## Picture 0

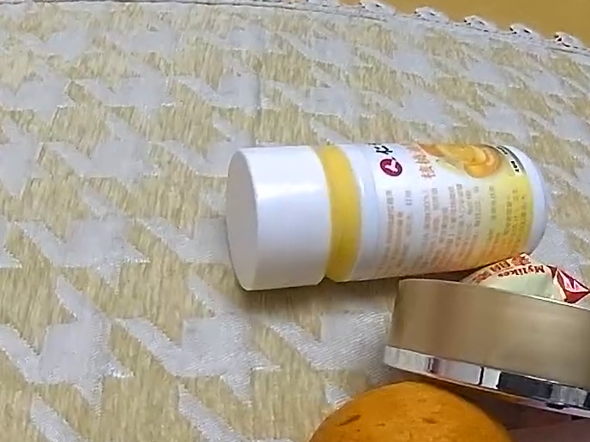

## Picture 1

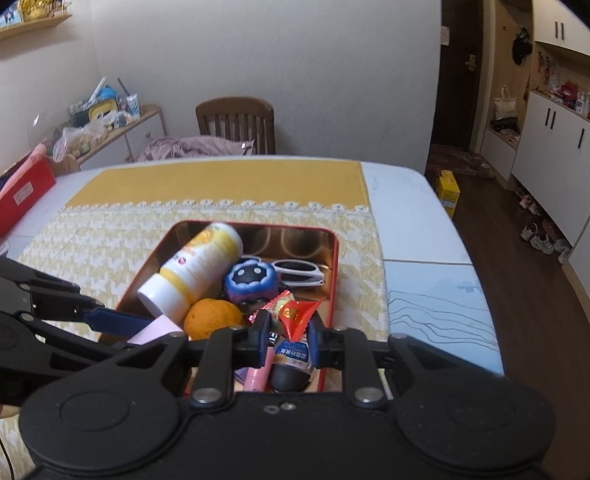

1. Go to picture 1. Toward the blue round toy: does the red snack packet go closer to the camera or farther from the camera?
farther
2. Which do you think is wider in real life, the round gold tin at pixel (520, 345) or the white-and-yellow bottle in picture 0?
the white-and-yellow bottle
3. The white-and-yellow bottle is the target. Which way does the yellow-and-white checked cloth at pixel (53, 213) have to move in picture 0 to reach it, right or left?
right
